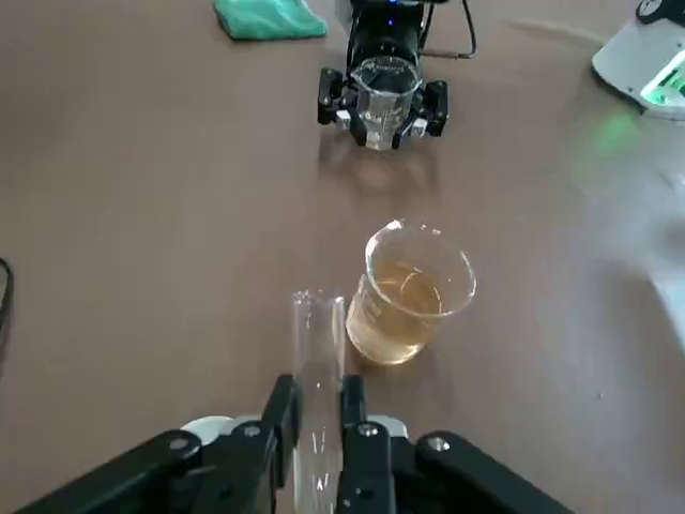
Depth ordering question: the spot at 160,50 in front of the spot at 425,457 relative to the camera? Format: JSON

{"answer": false}

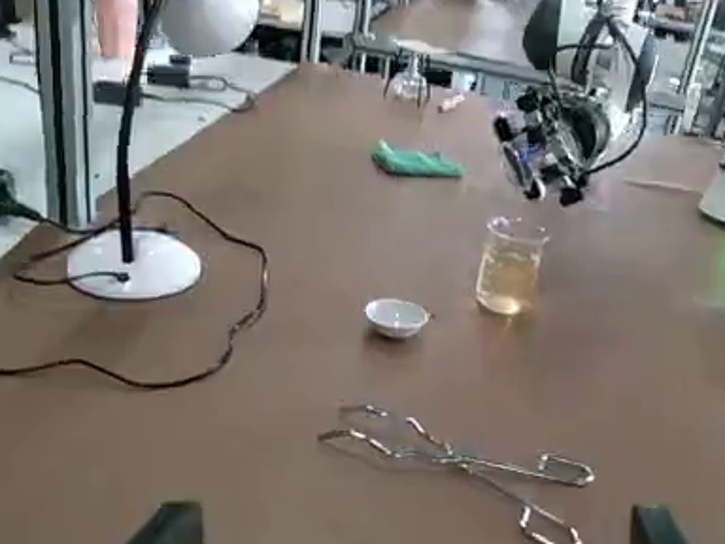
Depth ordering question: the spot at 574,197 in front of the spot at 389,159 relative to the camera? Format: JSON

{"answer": true}

